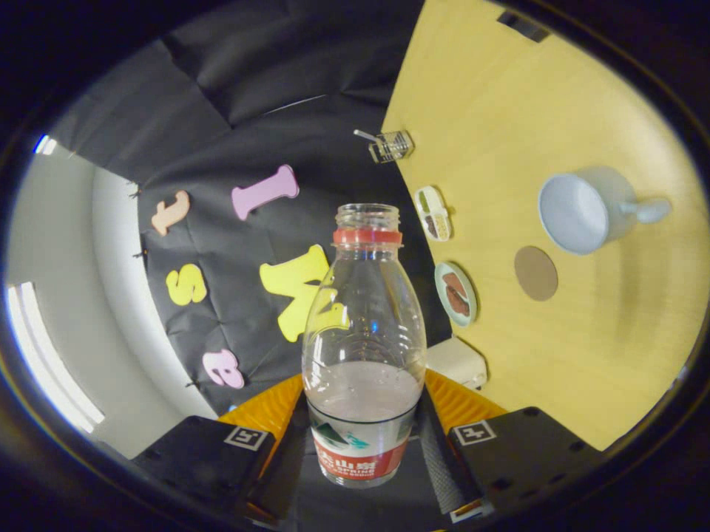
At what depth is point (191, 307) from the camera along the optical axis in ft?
3.193

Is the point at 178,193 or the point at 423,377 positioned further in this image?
the point at 178,193

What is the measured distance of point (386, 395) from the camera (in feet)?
0.283

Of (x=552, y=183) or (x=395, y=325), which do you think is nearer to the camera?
(x=395, y=325)

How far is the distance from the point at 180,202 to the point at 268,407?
4.273 ft

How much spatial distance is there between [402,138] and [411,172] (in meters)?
0.146

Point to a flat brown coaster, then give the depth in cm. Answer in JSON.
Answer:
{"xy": [537, 273], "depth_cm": 31.6}

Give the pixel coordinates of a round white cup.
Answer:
[583, 210]

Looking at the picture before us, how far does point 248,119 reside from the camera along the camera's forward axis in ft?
2.708

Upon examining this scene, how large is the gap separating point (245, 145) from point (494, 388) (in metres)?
1.410

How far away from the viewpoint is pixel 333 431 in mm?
86

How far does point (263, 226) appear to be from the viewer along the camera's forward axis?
0.918m

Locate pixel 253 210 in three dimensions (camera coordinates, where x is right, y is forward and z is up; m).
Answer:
(-0.421, 0.922, 0.265)

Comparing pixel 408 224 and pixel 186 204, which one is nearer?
pixel 408 224

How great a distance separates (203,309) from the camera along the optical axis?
3.173ft

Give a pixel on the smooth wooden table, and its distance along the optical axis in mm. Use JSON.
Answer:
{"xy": [545, 370], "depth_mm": 301}

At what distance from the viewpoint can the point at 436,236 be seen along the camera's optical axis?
2.226 feet

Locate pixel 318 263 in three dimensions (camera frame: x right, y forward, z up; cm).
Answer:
(-13.7, 89.6, 1.2)

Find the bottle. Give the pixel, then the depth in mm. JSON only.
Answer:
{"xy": [363, 346], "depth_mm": 89}

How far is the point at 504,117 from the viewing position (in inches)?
9.97

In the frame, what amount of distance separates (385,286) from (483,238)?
45.0 cm
